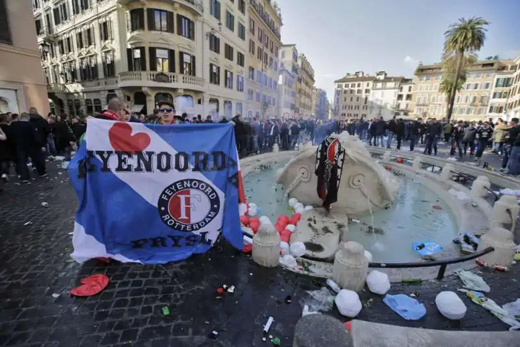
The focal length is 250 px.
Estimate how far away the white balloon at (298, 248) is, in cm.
418.4
